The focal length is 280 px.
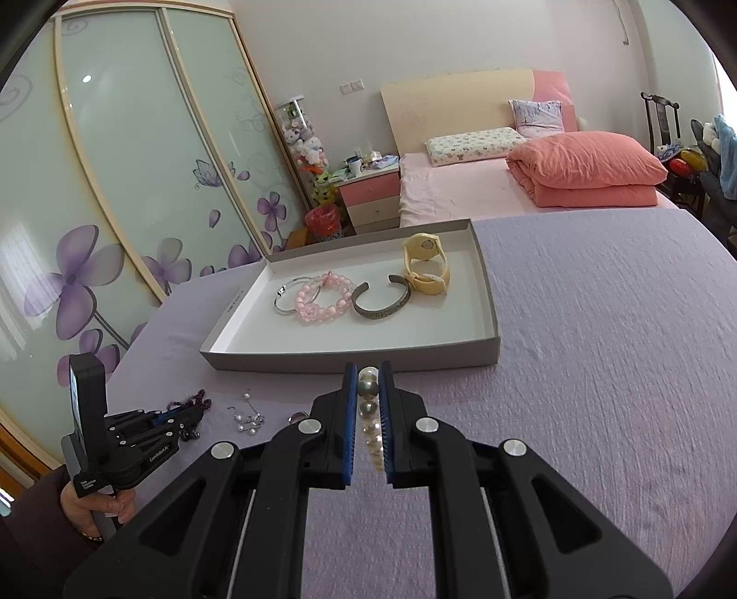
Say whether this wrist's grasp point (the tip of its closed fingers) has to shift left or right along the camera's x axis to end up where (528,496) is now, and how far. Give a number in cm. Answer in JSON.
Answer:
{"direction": "right", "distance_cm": 3.3}

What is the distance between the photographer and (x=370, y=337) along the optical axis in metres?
0.284

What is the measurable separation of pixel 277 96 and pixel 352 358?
2.374 m

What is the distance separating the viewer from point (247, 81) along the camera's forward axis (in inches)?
61.20

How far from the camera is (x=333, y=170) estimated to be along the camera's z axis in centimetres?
214.9

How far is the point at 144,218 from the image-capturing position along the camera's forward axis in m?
0.905

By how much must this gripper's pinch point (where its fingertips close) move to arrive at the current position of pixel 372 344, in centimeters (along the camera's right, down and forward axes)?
(0.3, 0.8, 14.8)

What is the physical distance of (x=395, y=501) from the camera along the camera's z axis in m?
0.159

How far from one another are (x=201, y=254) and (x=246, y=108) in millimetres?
1199

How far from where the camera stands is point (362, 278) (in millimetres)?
366

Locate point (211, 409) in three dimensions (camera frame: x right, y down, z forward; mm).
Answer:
(-177, 125, 268)

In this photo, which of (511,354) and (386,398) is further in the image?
(511,354)

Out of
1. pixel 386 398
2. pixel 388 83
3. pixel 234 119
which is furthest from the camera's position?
pixel 388 83

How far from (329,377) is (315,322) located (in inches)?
3.39

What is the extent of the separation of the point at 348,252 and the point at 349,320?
131 mm

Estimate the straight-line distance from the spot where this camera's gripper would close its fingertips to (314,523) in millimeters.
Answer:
135

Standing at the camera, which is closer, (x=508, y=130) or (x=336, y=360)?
(x=336, y=360)

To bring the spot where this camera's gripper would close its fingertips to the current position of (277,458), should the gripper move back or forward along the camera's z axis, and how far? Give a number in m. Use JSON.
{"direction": "back", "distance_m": 0.070}

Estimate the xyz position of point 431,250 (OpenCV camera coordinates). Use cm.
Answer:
(7.8, -5.9, 33.9)

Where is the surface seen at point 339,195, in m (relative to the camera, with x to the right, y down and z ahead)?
(-0.215, -0.793, 2.069)

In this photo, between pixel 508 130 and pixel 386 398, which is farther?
pixel 508 130

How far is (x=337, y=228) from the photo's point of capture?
205.1cm

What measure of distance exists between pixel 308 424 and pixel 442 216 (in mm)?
1113

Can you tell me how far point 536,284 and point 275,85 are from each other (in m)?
2.392

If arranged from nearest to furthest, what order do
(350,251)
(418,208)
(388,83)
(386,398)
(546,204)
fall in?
(386,398) < (350,251) < (546,204) < (418,208) < (388,83)

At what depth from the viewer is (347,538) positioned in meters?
0.143

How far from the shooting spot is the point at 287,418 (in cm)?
23.8
